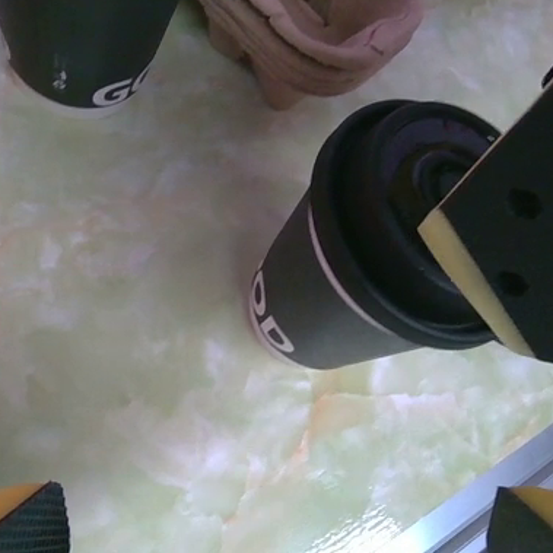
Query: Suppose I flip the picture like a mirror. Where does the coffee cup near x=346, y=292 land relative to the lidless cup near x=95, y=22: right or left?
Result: left
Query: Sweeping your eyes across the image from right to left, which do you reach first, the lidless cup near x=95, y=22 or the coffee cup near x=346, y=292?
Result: the coffee cup
